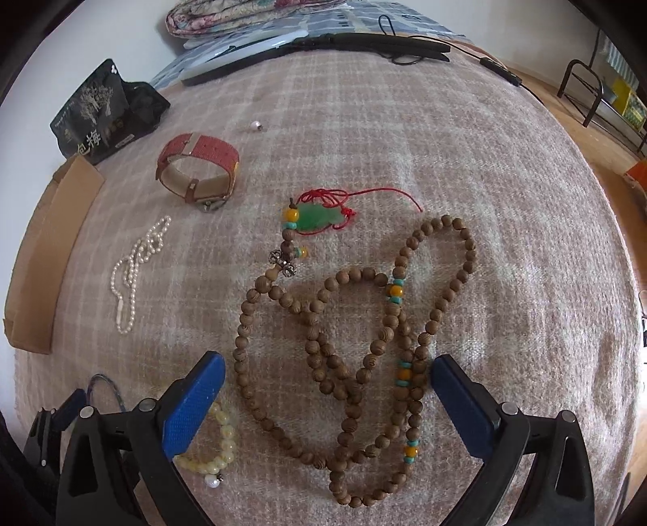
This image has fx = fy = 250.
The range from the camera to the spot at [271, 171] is 157 millimeters.
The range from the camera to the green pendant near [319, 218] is 133 millimeters.
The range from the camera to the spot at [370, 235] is 130 millimeters.
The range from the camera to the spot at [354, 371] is 109 millimeters.
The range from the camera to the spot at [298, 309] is 119 millimeters.
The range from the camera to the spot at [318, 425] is 103 millimeters.
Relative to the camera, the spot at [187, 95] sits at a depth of 260 millimeters.
